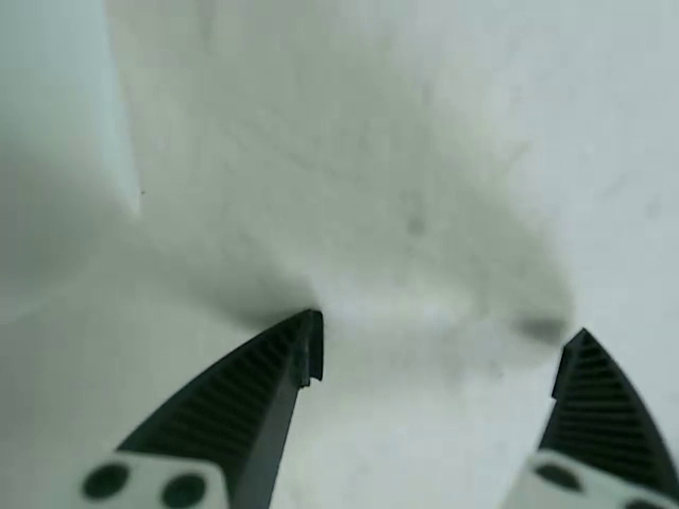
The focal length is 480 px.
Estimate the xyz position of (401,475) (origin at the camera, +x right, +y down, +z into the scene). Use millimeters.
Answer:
(15, 65, 142)

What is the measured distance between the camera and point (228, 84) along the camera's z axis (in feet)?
0.34

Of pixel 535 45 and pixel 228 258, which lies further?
pixel 228 258

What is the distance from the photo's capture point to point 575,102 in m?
0.10

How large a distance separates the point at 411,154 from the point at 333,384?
6.6 centimetres

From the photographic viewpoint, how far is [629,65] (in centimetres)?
9.9

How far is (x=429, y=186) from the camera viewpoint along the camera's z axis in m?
0.11

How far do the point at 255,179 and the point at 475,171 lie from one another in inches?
1.99

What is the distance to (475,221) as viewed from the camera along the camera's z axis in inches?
4.42

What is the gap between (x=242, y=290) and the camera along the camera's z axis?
12.2 cm

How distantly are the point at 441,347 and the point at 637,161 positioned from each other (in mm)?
63

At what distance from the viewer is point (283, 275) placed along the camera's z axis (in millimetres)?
120

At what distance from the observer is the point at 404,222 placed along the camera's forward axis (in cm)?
11.3

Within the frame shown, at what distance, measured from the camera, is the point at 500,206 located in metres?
0.11

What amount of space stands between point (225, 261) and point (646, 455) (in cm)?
9.6

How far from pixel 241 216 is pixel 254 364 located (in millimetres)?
35

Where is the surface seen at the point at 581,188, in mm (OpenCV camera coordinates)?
(52, -15, 109)

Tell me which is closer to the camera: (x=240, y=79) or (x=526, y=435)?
(x=240, y=79)

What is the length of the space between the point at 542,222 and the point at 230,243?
0.07 metres

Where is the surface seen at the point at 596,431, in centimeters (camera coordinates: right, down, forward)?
(4.5, 3.2, 8.7)

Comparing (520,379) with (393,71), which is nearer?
(393,71)
